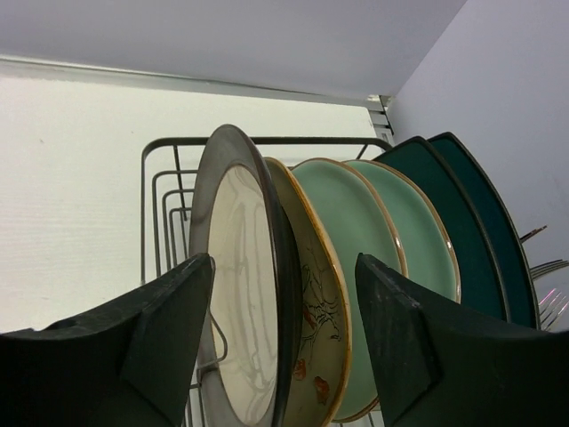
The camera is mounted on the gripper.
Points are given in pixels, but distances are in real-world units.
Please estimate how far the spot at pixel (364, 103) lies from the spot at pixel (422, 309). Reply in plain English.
Best guess: 21.0 inches.
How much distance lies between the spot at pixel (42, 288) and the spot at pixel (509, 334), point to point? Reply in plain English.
Approximately 14.3 inches.
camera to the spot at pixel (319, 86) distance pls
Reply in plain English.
I'd say 21.4 inches.
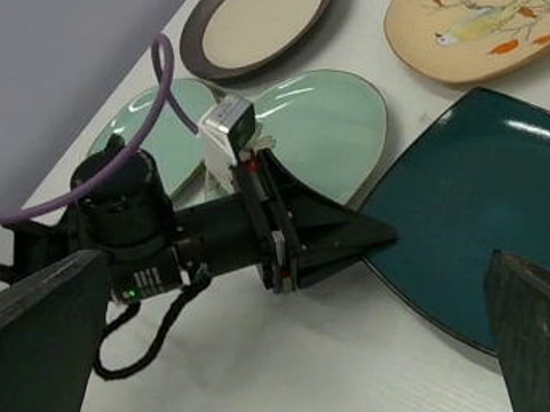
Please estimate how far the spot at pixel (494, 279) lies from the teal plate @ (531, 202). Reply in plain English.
Best guess: 13.6 inches.
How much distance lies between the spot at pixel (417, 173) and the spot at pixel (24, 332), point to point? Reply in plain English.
Approximately 17.1 inches.
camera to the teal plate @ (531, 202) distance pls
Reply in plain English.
I'd say 18.0 inches.
